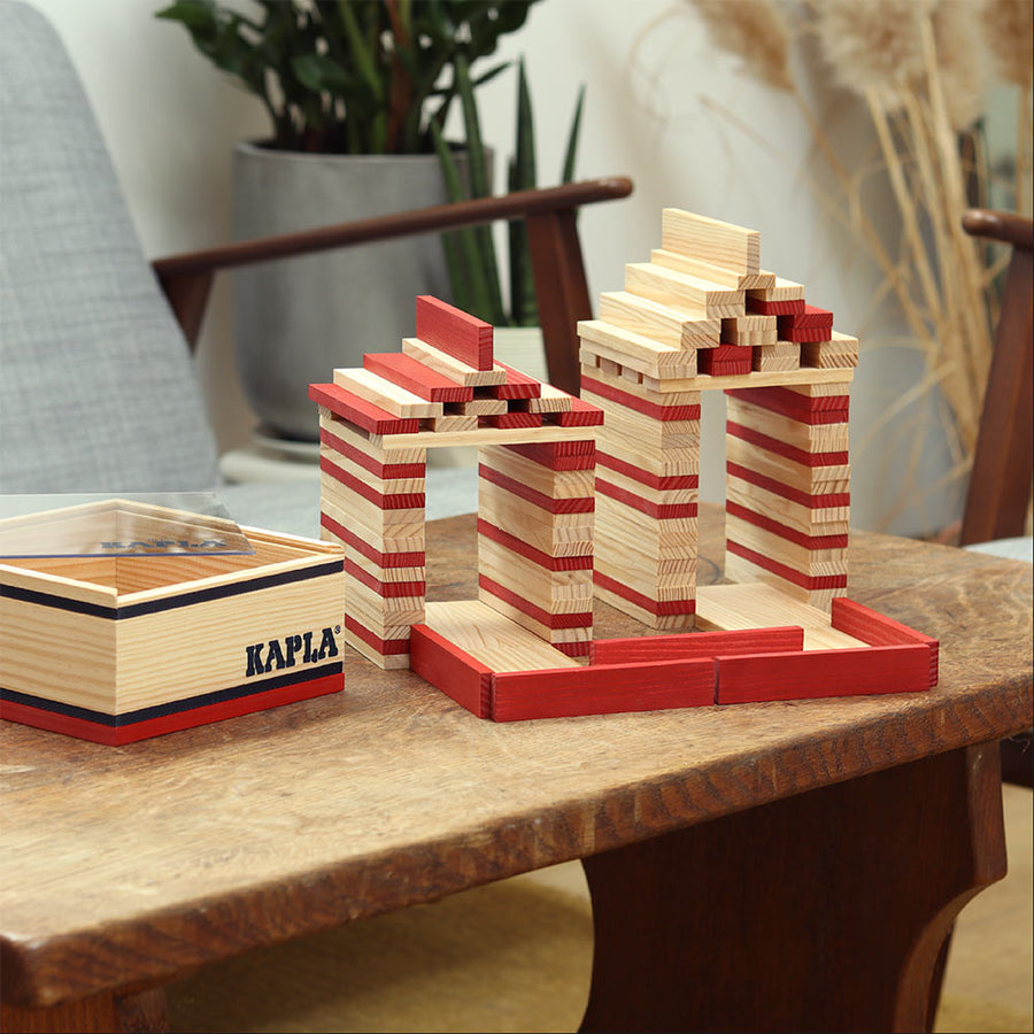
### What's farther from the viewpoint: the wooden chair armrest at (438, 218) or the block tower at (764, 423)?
The wooden chair armrest.

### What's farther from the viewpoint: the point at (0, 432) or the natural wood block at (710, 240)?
The point at (0, 432).

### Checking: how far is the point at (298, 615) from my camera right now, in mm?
1324 millimeters.

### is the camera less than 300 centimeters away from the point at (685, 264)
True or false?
True.

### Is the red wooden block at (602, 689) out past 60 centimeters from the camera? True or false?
True.

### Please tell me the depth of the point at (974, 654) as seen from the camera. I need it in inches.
57.0 inches.

